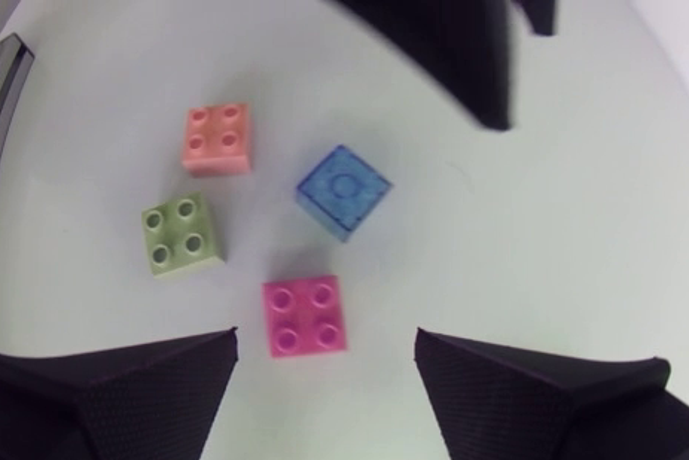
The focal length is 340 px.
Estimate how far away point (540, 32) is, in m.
0.105
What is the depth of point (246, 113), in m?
0.149
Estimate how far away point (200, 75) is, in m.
0.175
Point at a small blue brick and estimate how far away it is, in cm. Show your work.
Position in the image: (341, 191)
Edges: (314, 168), (367, 214)
Span in the image = sqrt((367 - 314)^2 + (214 - 168)^2) = 70 px
True span ≈ 3.1 cm
Depth = focal length * true span / span in the image = 340 * 3.1 / 70 = 15.1 cm
